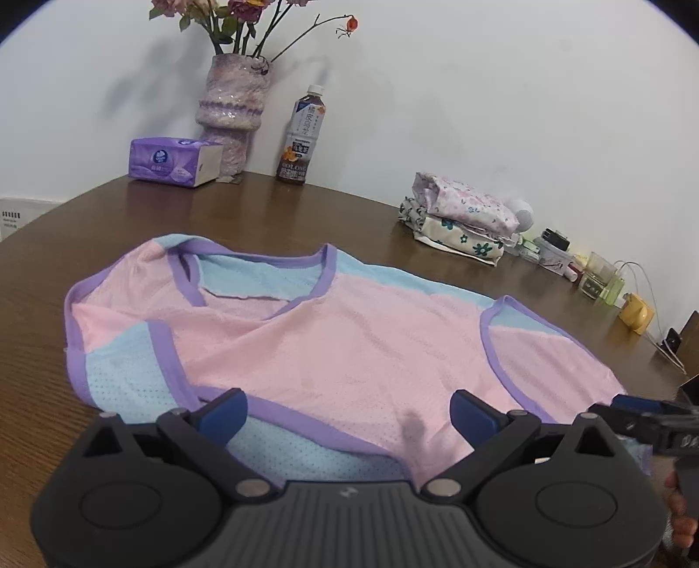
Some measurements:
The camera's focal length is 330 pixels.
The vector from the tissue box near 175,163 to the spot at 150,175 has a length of 5 centimeters.
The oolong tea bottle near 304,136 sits 56 centimeters from the camera.
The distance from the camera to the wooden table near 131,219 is 30 centimeters.
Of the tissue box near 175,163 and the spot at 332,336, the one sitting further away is the tissue box near 175,163.
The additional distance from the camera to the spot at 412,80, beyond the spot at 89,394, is 44 centimeters.
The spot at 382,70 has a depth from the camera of 54 centimeters.
